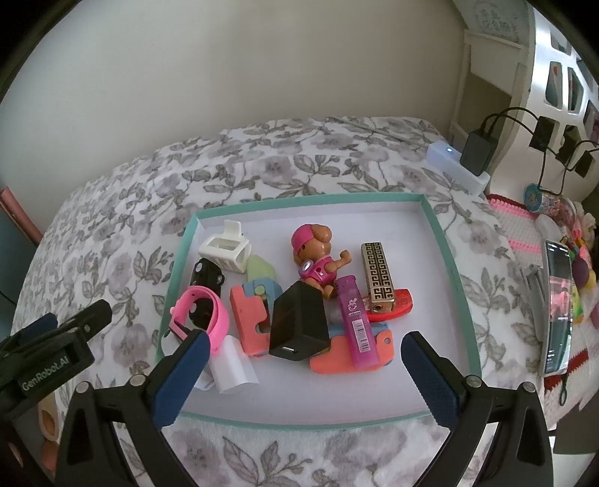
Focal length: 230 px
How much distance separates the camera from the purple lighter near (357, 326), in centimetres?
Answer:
17.4
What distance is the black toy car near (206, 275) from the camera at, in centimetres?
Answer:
21.9
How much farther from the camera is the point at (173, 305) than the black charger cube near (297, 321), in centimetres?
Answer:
6.4
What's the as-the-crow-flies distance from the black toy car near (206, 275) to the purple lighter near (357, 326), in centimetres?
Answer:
15.3
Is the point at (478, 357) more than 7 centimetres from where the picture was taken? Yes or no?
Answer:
Yes
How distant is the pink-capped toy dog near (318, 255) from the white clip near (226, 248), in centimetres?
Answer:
10.4
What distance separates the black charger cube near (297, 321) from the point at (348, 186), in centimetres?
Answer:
22.4
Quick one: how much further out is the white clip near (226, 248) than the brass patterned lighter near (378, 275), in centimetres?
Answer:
5.0
